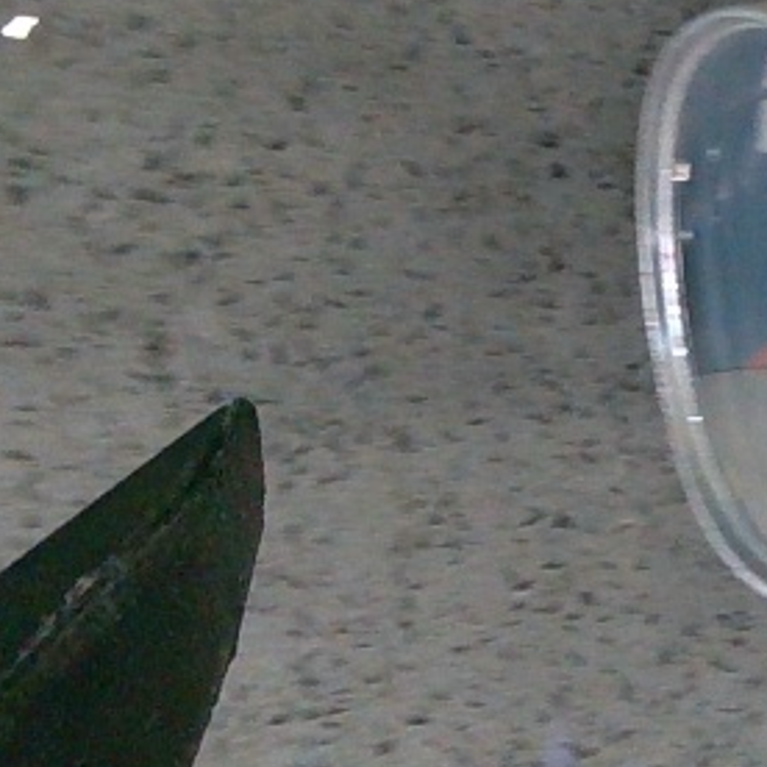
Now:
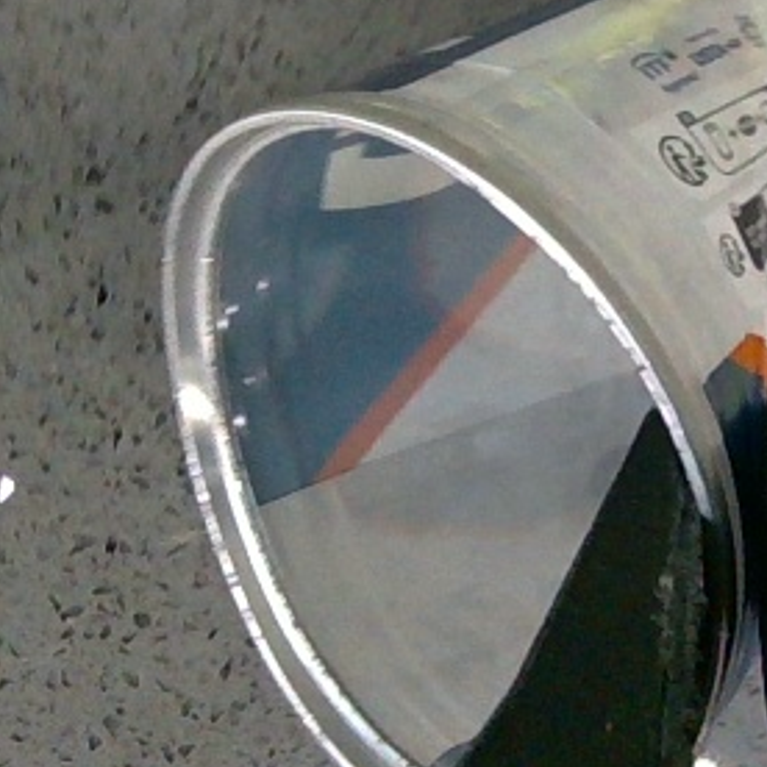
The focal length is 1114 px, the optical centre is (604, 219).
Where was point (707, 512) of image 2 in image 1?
on the gripper
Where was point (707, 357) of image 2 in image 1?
moved
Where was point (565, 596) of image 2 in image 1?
on the gripper
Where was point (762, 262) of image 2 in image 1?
moved
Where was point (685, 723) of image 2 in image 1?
on the gripper
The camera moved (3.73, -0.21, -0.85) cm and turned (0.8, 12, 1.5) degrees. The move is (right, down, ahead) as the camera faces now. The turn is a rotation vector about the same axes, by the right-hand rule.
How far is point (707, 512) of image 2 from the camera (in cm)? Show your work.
Same point in image 1: it moves with the camera, so can't triangulate
Depth ≈ 8.5 cm
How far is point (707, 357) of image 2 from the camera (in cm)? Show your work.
Same point in image 1: it moved, so can't triangulate
Depth ≈ 9.5 cm
